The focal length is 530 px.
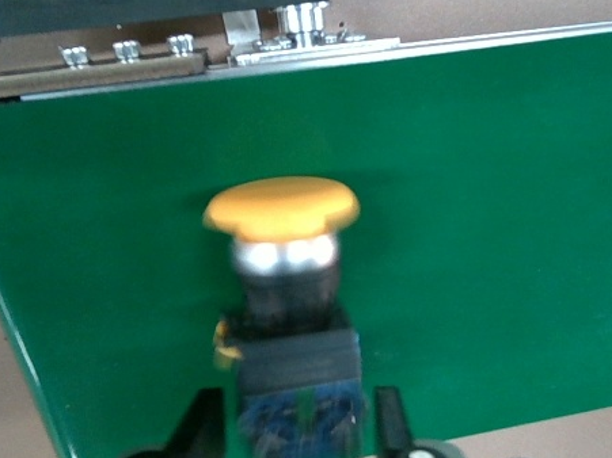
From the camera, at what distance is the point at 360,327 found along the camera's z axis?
0.180m

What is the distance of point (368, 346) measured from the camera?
0.183 metres

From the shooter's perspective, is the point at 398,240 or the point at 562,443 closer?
the point at 398,240

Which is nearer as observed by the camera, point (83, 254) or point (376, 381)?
point (83, 254)

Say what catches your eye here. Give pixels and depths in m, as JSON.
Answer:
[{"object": "dark-green belt", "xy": [504, 184], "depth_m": 0.167}, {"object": "yellow-capped button", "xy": [281, 209], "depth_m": 0.134}]

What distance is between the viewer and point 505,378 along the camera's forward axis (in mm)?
196

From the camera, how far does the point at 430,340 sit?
0.610 feet

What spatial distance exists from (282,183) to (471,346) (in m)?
0.095

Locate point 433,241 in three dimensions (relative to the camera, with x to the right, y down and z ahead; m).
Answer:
(0.042, 0.004, 0.172)

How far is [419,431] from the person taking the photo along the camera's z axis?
20.0 cm

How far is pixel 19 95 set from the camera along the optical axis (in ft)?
0.471

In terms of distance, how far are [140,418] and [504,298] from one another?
13.4 cm

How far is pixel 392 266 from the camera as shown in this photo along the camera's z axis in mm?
174

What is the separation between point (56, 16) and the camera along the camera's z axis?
0.476 feet

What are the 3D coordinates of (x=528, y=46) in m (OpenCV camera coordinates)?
(0.066, -0.054, 0.151)

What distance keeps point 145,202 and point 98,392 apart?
0.233ft

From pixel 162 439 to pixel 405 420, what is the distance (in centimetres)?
9.7

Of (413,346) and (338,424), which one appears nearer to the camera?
(338,424)
